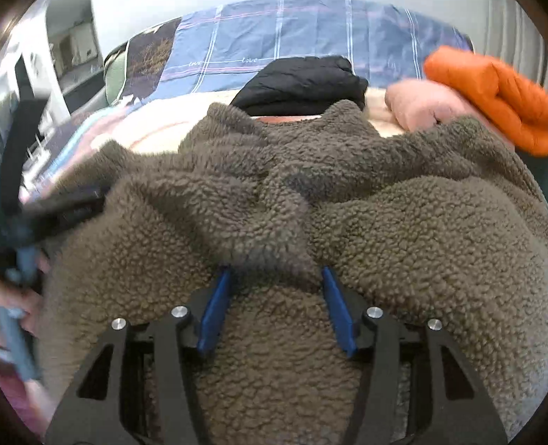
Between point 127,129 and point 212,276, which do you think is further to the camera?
point 127,129

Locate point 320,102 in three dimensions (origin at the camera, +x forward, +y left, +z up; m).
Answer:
(0.305, -0.075, 0.194)

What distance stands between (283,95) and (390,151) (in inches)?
9.65

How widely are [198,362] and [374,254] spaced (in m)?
0.094

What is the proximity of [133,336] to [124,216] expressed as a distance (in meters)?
0.071

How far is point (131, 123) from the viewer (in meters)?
0.480

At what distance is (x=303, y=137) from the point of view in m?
0.166

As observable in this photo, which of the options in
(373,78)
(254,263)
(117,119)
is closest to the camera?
(254,263)

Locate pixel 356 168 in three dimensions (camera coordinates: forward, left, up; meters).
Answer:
(0.129, -0.053, 0.034)

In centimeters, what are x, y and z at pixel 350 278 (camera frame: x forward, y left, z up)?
(10.2, -3.9, -2.8)

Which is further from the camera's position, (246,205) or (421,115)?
(421,115)

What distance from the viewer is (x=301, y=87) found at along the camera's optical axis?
294 mm

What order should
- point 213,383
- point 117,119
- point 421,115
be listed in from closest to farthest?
point 213,383 < point 421,115 < point 117,119

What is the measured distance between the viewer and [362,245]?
4.20 inches

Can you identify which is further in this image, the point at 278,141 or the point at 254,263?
the point at 278,141

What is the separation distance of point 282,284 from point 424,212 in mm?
87

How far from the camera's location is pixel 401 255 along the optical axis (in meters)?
0.092

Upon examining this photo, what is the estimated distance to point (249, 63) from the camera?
0.713m

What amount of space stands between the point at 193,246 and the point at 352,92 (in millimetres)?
331

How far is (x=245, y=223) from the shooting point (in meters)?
0.113

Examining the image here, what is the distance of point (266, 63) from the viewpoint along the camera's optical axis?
708 mm

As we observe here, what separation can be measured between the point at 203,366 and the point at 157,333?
2.2cm

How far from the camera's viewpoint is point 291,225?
111mm
